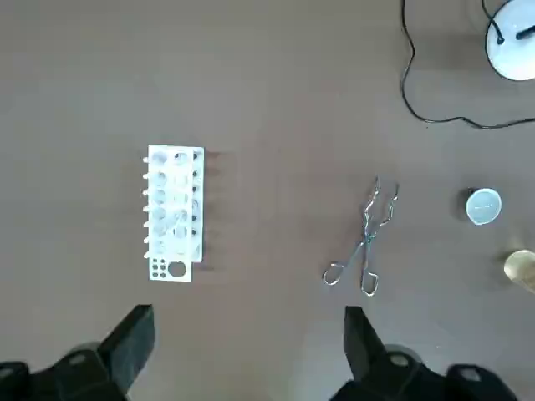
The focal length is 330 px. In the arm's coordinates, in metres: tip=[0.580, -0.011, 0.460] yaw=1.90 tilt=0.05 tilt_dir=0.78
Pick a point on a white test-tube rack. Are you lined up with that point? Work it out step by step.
White test-tube rack: at (174, 213)
Going straight down, the gripper lands at: (263, 191)
Error right in the picture ≈ -0.142 m
Error up in the picture ≈ -0.022 m
Picture right, in the arm's axes = (cos(yaw), sin(yaw)) = (cos(1.90), sin(1.90)) = (-0.323, 0.946)
Picture up, in the arm's axes = (-sin(yaw), cos(yaw)) = (-0.946, -0.323)
Move = error right * picture right + error up * picture up = -0.142 * (-0.323, 0.946) + (-0.022) * (-0.946, -0.323) = (0.067, -0.127) m
New position = tip + move = (0.580, -0.011) + (0.067, -0.127) = (0.647, -0.138) m
Distance to move = sqrt(0.067^2 + (-0.127)^2) = 0.144 m
Lined up (within 0.02 m)? 0.144 >= 0.02, so no
